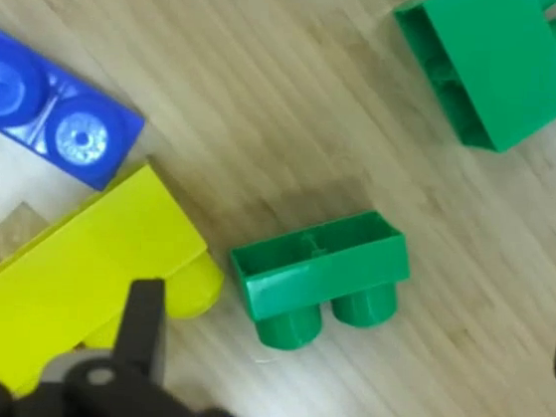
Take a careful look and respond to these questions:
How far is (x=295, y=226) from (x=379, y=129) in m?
0.052

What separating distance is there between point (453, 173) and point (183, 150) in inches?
4.41

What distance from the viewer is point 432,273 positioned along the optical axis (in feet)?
1.030

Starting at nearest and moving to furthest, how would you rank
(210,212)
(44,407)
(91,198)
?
1. (44,407)
2. (91,198)
3. (210,212)

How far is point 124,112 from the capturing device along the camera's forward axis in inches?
10.31

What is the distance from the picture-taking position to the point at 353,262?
273 millimetres

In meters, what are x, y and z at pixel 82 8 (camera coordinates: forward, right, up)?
(0.270, -0.073, 0.075)

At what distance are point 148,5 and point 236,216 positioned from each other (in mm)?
88

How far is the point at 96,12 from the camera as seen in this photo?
27.1cm

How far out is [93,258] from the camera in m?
0.257

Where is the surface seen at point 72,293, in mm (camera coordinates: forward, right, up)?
(257, -74, -30)

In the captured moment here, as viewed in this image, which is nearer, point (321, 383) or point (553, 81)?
point (553, 81)

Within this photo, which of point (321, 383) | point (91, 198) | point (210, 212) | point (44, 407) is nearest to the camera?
point (44, 407)

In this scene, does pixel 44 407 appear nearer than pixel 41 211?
Yes

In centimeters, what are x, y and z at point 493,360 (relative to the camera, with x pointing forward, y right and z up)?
(32.7, 9.5, -6.7)

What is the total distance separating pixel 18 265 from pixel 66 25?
0.091 m

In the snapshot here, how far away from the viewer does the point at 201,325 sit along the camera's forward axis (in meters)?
0.300

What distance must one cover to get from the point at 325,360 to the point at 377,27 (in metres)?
0.139

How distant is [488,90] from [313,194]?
77 mm

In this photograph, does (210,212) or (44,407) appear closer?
(44,407)

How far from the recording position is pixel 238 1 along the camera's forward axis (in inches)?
11.03

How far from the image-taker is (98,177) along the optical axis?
251mm

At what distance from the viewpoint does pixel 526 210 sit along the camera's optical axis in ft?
1.037
